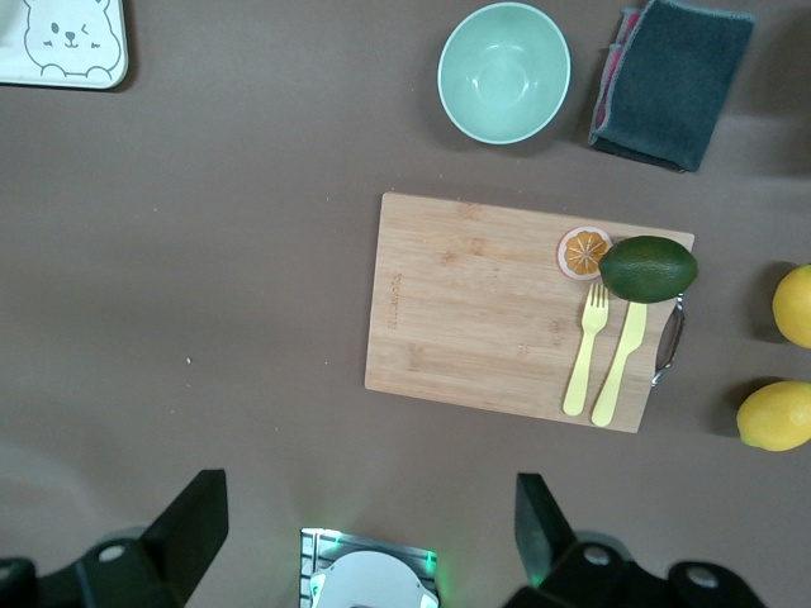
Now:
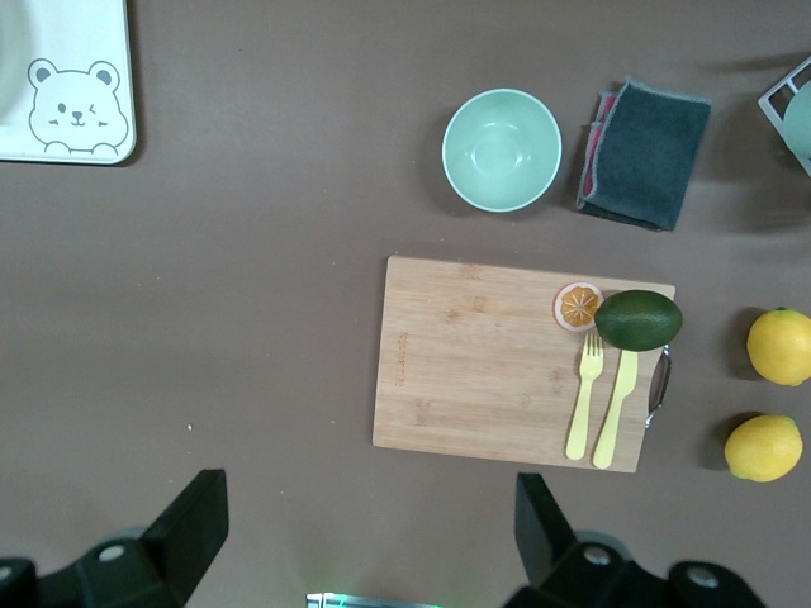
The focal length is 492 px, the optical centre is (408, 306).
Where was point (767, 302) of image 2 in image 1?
[801, 256]
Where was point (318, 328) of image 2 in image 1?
[312, 266]
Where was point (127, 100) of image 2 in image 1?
[117, 20]
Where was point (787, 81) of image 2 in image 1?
out of view
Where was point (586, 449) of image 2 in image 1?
[584, 405]
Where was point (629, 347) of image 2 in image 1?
[635, 299]
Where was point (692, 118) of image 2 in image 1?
[729, 39]
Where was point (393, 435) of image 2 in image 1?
[385, 378]
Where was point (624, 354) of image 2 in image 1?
[631, 306]
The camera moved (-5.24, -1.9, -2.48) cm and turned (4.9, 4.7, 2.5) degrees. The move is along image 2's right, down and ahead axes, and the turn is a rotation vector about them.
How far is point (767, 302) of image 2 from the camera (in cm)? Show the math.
Same point in image 1: (801, 256)
Lens distortion: small
Without the rotation = (801, 256) rotated by (-4.9, -4.7, -2.5) degrees = (735, 285)
Parallax in x = 735 − 767 = -32 px
Pixels from centre = 735 − 408 = 327 px
Depth = (focal length × move right − pixels from centre × move ahead) / parallax = (492 × (-5.24) − 327 × (-2.48)) / (-32) = (-2578.08 − (-810.96)) / (-32) = -1767.12 / (-32) = 55.2 cm
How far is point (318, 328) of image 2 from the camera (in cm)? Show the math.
Same point in image 1: (312, 266)
Lens distortion: small
Without the rotation = (312, 266) rotated by (-4.9, -4.7, -2.5) degrees = (269, 313)
Parallax in x = 269 − 318 = -49 px
Pixels from centre = 269 − 408 = -139 px
Depth = (focal length × move right − pixels from centre × move ahead) / parallax = (492 × (-5.24) − (-139) × (-2.48)) / (-49) = (-2578.08 − 344.72) / (-49) = -2922.8 / (-49) = 59.6 cm
